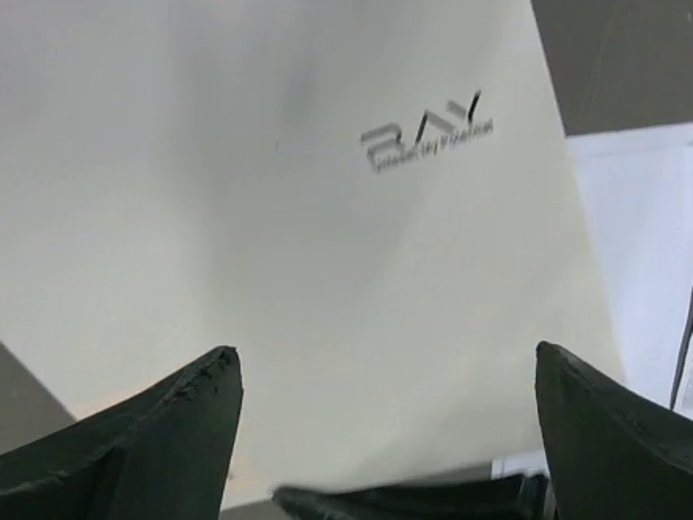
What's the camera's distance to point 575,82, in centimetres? approximately 40.0cm
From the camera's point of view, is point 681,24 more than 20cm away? yes
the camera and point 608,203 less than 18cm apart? no
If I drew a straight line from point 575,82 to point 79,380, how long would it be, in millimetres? approximately 344mm
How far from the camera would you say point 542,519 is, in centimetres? approximately 26.4cm
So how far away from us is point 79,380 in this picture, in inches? approximately 11.5in
